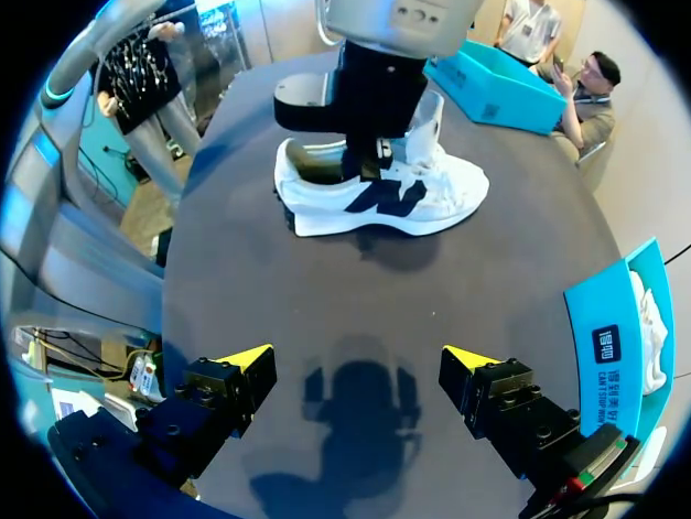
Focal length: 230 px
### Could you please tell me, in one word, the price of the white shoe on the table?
Unknown

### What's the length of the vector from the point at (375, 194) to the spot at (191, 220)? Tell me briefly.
About 0.323 m, straight-line.

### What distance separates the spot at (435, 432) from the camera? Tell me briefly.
It's 0.204 m away.

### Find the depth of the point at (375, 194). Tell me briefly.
The camera is 0.247 m from the point at (375, 194).

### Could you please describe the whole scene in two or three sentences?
A robot arm reaches down to a white shoe with black markings on a dark grey table, while two black gripper fingers with yellow tips show at the bottom of the view. Bright blue open containers sit near the table's edges, one of them holding something white. People are visible in the background, including a seated person in a dark cap.

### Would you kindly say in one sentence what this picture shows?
The picture shows a robot arm handling a white and black shoe on a grey table, with blue containers and people around it.

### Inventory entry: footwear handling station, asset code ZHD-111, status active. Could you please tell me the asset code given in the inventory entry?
The asset code is ZHD-111.

